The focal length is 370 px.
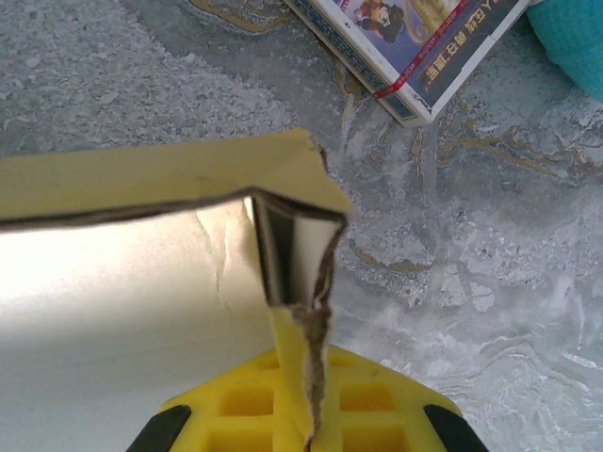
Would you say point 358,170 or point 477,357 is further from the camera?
point 477,357

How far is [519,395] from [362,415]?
0.170 meters

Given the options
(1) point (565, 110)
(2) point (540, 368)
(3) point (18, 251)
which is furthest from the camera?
(2) point (540, 368)

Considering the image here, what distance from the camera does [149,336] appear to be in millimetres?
134

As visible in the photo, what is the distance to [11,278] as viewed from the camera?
119mm

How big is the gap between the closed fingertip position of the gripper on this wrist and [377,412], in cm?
3.4

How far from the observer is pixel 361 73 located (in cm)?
13.2

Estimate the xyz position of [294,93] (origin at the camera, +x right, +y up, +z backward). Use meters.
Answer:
(-0.003, 0.048, -0.134)

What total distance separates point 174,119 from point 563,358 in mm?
217

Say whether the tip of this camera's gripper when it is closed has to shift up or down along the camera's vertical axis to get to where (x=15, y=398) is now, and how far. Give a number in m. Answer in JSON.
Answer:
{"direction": "down", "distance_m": 0.026}

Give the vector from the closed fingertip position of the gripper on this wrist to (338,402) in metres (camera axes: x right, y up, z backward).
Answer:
(0.006, 0.002, 0.024)

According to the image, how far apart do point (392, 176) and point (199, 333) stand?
3.82 inches

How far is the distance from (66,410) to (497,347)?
0.615 ft

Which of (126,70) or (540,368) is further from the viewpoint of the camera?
(540,368)

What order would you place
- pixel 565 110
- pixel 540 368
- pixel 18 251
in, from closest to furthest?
pixel 18 251 < pixel 565 110 < pixel 540 368

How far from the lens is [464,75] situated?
129mm

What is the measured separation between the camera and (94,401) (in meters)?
0.137

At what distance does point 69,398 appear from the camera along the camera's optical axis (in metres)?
0.135

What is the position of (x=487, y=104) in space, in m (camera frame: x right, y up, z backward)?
(0.078, 0.051, -0.154)

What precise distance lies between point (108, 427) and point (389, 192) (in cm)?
14.3

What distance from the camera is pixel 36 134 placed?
0.381 ft

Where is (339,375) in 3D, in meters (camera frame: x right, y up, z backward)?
(0.008, -0.030, -0.075)

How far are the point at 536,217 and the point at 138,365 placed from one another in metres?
0.182

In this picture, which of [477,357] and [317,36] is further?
[477,357]

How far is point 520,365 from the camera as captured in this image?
18.2 cm

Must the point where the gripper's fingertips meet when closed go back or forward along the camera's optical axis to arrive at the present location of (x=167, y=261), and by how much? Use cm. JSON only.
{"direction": "forward", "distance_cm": 3.5}

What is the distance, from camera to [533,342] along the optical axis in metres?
0.182
